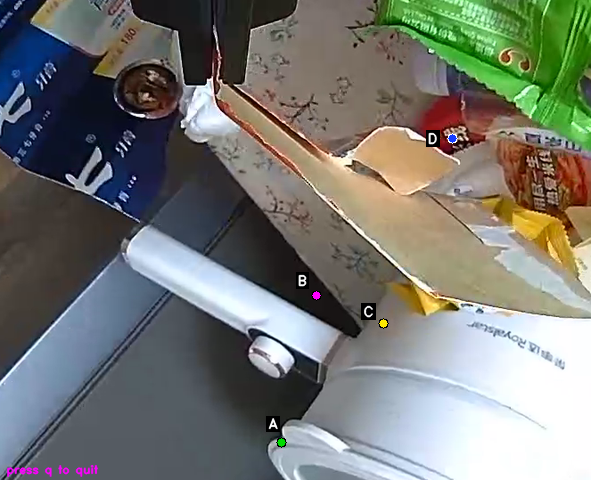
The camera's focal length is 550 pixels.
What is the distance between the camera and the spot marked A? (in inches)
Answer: The camera is 13.7 inches from the spot marked A.
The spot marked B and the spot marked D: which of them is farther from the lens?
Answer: The spot marked B is farther.
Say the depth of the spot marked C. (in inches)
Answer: That's 15.1 inches.
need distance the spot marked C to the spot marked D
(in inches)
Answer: I get 5.5 inches.
